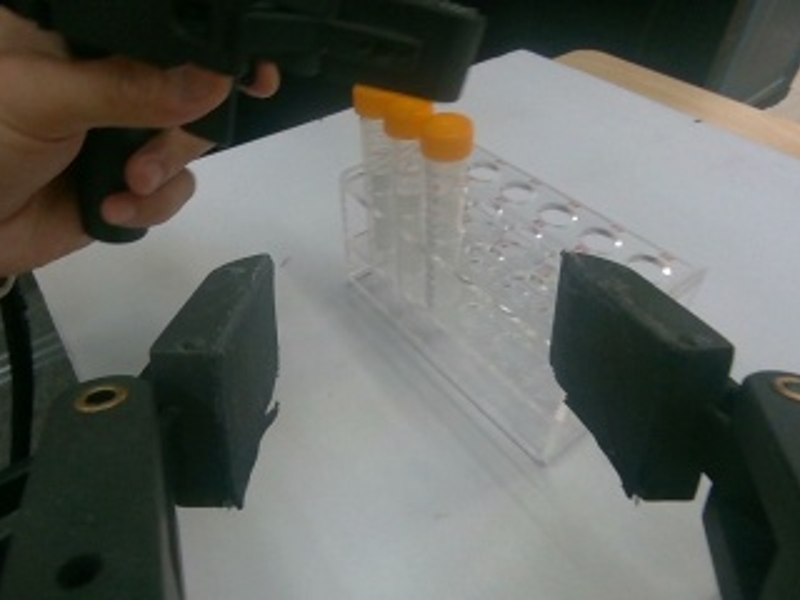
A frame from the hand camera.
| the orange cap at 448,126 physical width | 1.9 cm |
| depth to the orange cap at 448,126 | 20.6 cm |
